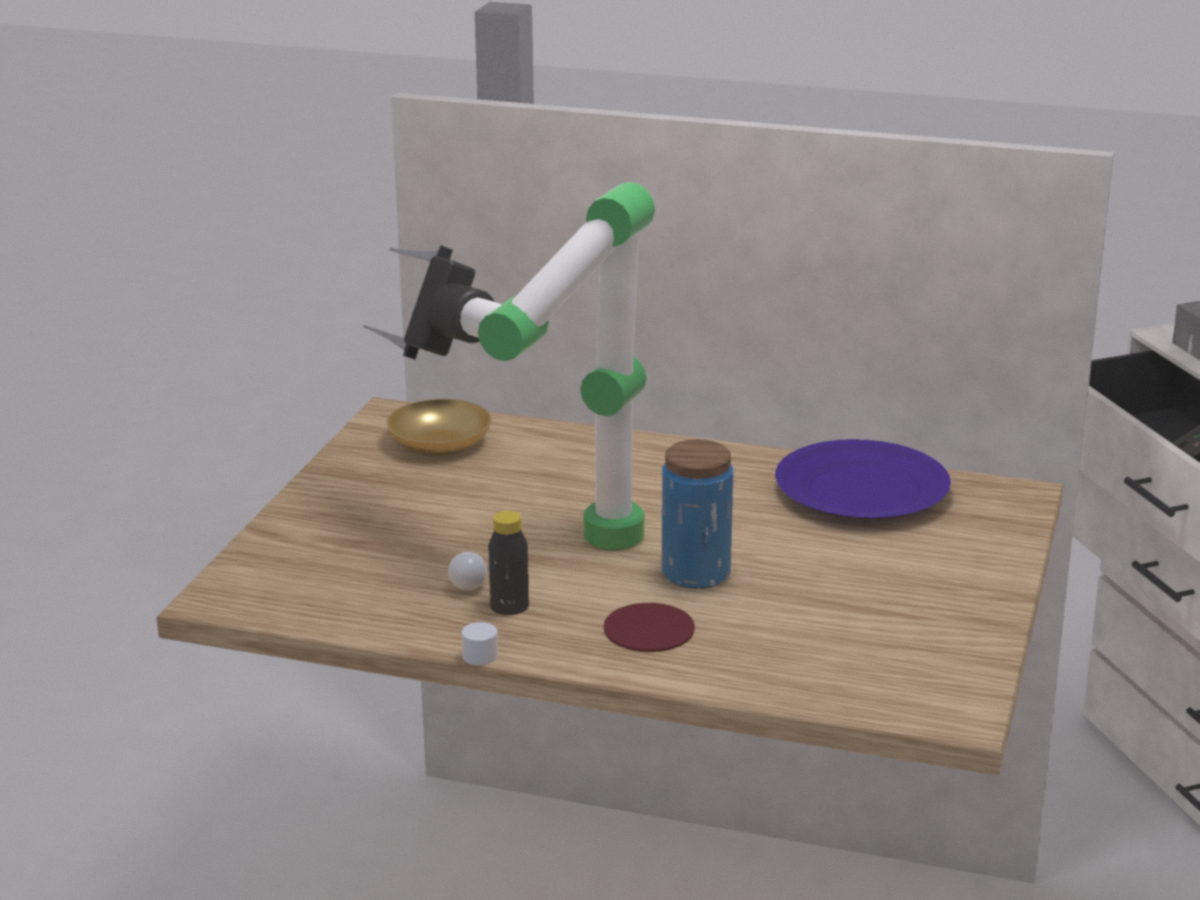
Verify: the coaster at column 649, row 627 has smaller depth from the camera than the bowl at column 439, row 425. Yes or no? -> yes
Tell me the distance from the viewpoint to the plate at column 862, row 478. -> approximately 2.52 meters
Who's farther from the camera here, the cylinder at column 479, row 643 or point column 911, row 460? -> point column 911, row 460
Taking depth into account, what's the distance between the cylinder at column 479, row 643 and the plate at column 862, row 478? -> approximately 0.62 meters
From where this photo was taken, how far away is point column 654, row 458? -> approximately 2.58 meters
The bowl at column 439, row 425 and point column 1044, row 885: distance? -> approximately 1.11 meters
